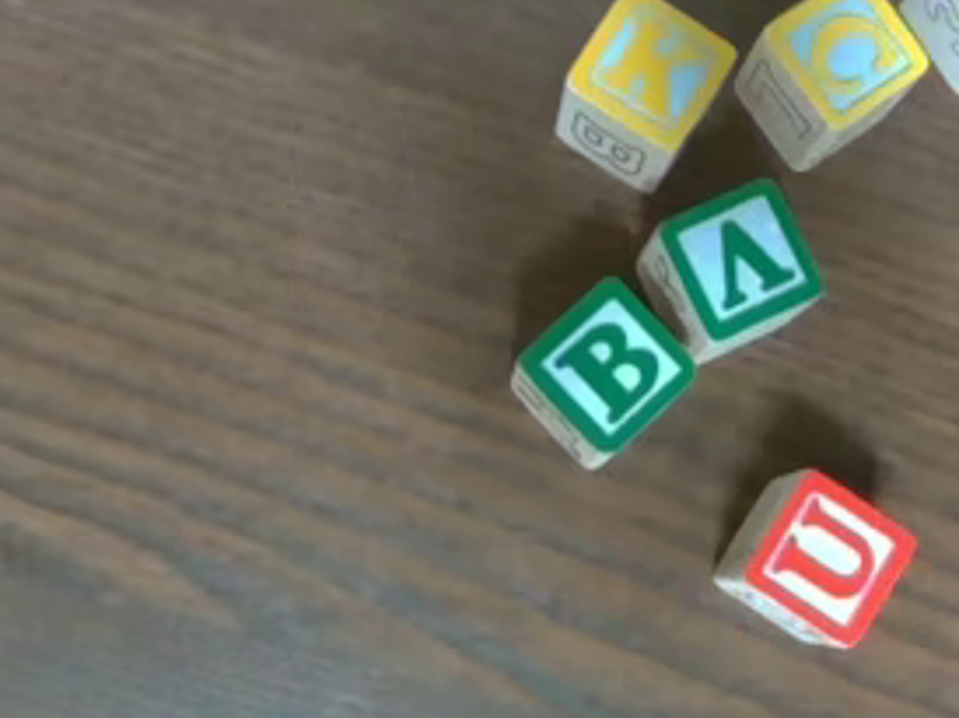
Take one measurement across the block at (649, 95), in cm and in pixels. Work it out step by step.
Actual size ≈ 3.0 cm
Endpoints: (585, 53), (696, 126)
Apparent size = √((696 − 585)² + (126 − 53)²) = 133 px
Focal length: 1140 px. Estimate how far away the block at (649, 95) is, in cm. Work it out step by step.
Depth = focal length × actual size ÷ apparent size = 1140 × 3.0 ÷ 133 = 25.7 cm
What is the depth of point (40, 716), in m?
0.269
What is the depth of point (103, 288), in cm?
27.8
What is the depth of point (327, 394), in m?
0.279
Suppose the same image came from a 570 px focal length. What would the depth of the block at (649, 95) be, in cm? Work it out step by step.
Depth = focal length × actual size ÷ apparent size = 570 × 3.0 ÷ 133 = 12.9 cm
